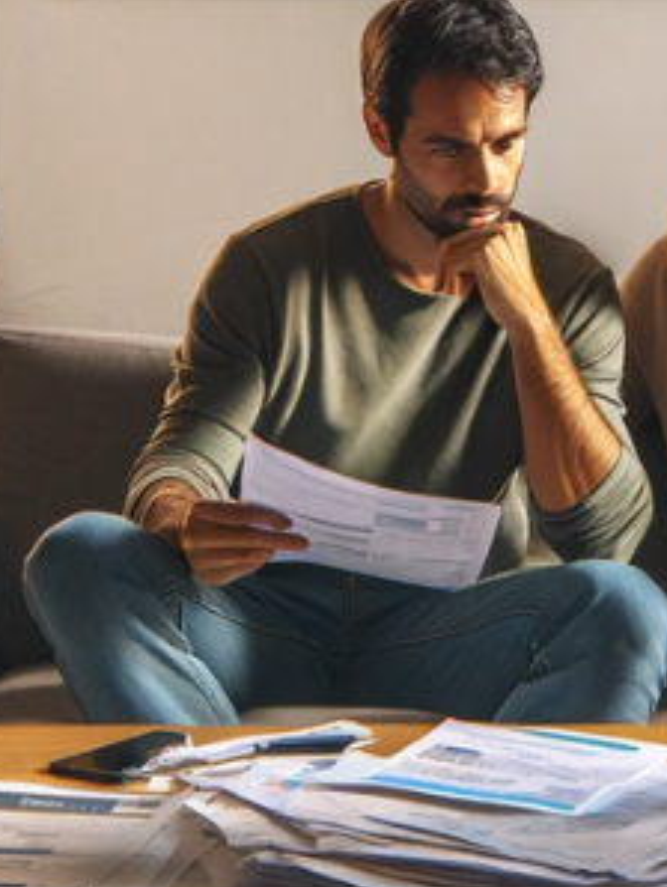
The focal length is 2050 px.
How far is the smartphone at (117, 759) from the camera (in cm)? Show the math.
Edge pixels: (52, 773), (184, 734)
Real size across the view ≈ 10.2 cm
Size in the image = √((184 − 52)² + (773 − 734)²) = 138 px
Depth = focal length × real size / size in the image = 2050 × 10.2 / 138 = 151.5 cm
